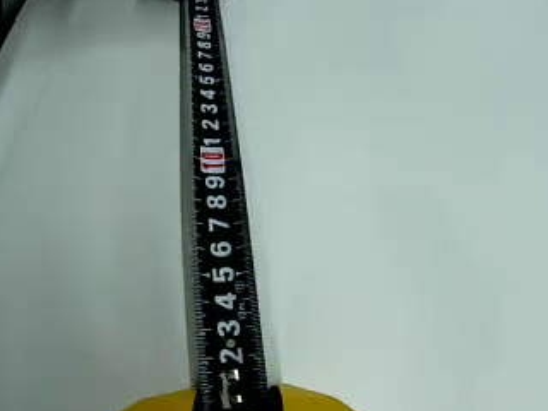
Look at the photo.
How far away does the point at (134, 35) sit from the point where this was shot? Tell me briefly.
Looks like 20.2 cm.

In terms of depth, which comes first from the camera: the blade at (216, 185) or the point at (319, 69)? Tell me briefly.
It looks like the blade at (216, 185) is nearer.

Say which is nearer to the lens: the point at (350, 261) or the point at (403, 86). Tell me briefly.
It's the point at (350, 261).

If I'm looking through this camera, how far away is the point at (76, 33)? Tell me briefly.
It's 20.3 cm away.

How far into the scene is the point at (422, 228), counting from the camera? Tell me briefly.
16.1 cm.

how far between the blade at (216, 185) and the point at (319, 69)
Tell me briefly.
It comes to 10.4 cm.

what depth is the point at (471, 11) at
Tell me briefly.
Estimated at 25.2 cm.

